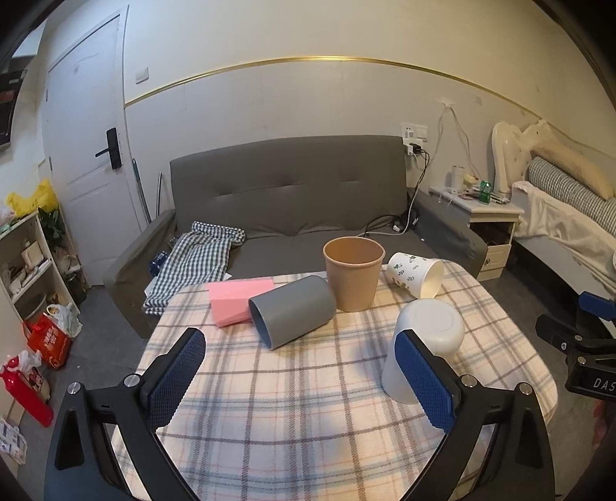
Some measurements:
Query: What's the depth to point [275, 216]?
Result: approximately 108.8 centimetres
Query: What distance is point [263, 330] from the camera at?
Result: approximately 31.9 centimetres
Query: What's the distance between point [275, 216] and point [263, 330]?
Result: approximately 83.4 centimetres
Query: Roughly how much farther back than point [345, 369] is point [356, 261]?
Result: approximately 11.7 centimetres
Query: So which is further, point [208, 86] or point [136, 290]?
Result: point [208, 86]
Query: Point [244, 204]: less than 200 centimetres from camera? (Y/N)
Result: Y
